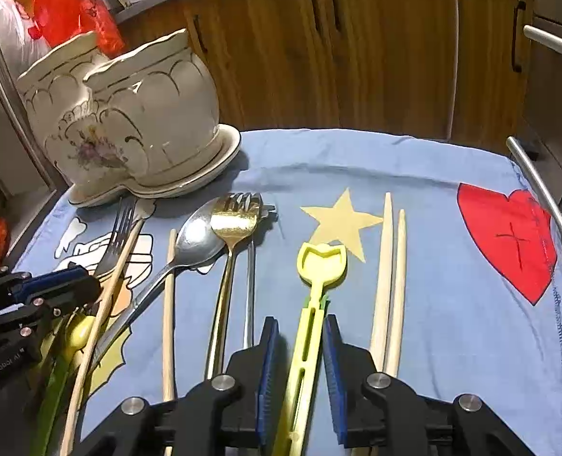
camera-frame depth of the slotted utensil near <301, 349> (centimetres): 11
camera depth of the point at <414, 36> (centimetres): 71
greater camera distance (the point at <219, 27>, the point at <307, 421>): point at <219, 27>
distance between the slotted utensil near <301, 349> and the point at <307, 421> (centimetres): 3
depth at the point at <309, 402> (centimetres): 10
